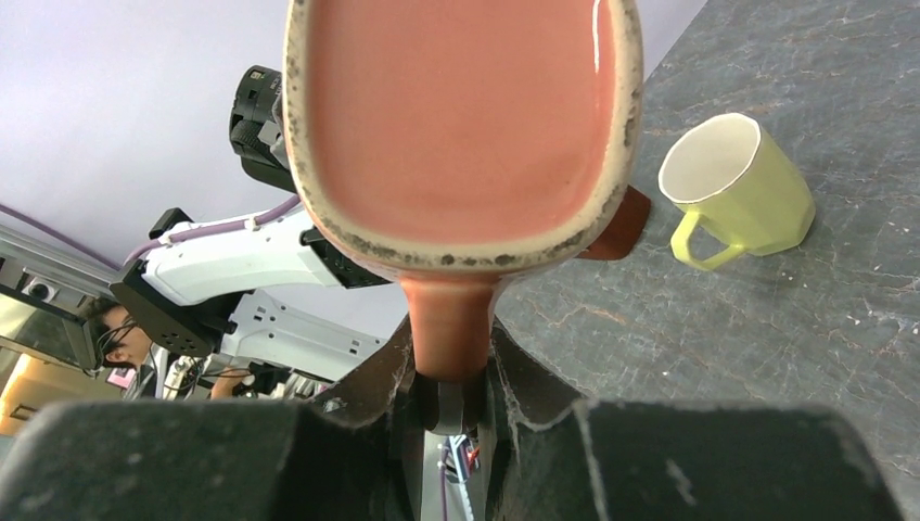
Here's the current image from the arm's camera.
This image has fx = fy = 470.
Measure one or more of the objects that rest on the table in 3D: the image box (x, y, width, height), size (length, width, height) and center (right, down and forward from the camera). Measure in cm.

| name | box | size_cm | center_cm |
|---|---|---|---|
| yellow mug | [659, 113, 157, 157] | [10.7, 7.6, 11.3] | [22.9, -4.2, 39.2] |

